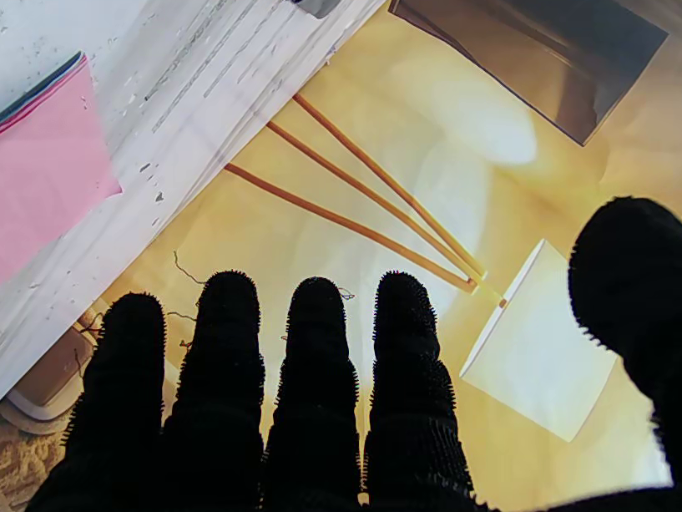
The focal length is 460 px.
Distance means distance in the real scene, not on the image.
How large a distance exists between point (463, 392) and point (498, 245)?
0.207 meters

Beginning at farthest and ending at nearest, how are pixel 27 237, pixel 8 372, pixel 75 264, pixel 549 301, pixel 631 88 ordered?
pixel 631 88, pixel 549 301, pixel 8 372, pixel 75 264, pixel 27 237

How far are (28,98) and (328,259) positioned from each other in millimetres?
424

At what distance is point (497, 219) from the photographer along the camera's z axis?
2.186ft

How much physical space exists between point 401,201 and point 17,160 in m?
0.490

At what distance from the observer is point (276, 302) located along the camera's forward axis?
555 millimetres

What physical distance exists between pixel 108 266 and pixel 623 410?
25.92 inches

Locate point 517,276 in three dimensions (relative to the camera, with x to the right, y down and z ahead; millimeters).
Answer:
(236, 28, 647)

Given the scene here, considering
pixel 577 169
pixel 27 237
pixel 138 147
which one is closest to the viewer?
pixel 27 237

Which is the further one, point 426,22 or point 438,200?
point 426,22

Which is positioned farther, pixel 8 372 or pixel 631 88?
pixel 631 88

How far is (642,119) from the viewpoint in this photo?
0.801 metres

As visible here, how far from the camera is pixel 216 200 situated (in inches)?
22.80

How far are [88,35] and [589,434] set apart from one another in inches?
26.54

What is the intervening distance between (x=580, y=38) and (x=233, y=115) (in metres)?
0.675

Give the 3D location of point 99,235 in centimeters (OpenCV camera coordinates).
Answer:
(-21.0, -1.8, 37.8)

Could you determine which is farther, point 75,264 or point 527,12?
point 527,12

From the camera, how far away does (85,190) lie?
0.296 meters

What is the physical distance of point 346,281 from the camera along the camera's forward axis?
584 millimetres

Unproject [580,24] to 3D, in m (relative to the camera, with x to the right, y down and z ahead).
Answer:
(0.418, -0.408, 0.836)

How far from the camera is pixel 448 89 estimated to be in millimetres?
718

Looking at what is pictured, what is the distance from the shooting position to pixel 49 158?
0.763ft

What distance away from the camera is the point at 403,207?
0.634 metres
